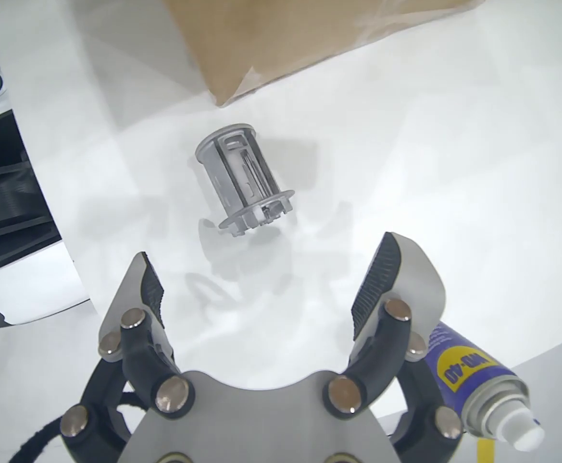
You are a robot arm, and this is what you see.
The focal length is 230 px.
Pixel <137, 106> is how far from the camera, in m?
0.178 m

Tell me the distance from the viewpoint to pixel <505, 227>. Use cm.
20.8 cm

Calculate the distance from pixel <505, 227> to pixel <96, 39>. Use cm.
39.3 cm

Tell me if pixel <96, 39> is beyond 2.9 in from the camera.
Yes

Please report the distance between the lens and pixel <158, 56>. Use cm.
17.3 cm

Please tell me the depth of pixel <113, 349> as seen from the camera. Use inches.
2.9 in

